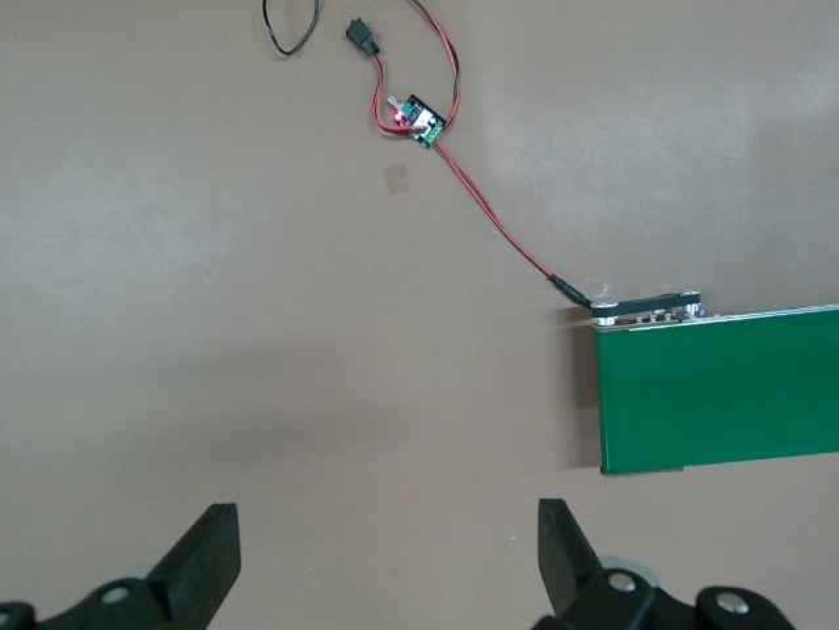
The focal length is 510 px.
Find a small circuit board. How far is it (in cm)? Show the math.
Pixel: (412, 112)
Endpoints: (392, 97), (438, 137)
Apparent span = √((438 − 392)² + (137 − 97)²) = 61 px
Real span ≈ 6.5 cm
Distance from the camera = focal length × real span ÷ apparent span = 510 × 6.5 ÷ 61 = 54.3 cm
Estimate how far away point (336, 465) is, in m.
0.59
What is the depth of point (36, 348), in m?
0.58
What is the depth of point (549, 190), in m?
0.55
